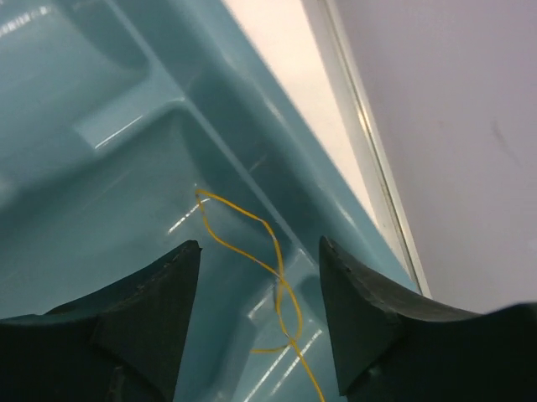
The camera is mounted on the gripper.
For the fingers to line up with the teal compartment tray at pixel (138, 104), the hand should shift 6 centimeters left.
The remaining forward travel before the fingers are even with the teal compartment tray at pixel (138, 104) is 6 centimeters.
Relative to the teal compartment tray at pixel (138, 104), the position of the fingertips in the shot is lower.
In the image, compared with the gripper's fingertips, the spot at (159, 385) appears lower.
